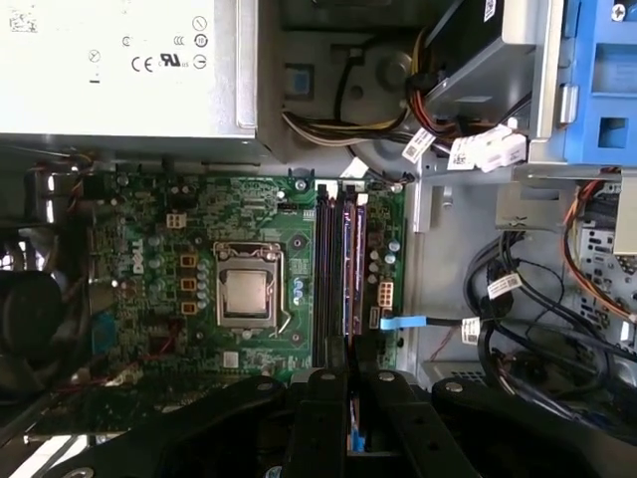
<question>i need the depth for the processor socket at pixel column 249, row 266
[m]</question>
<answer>Maybe 0.298 m.</answer>
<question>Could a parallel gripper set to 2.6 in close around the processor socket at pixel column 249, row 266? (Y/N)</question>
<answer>Y</answer>
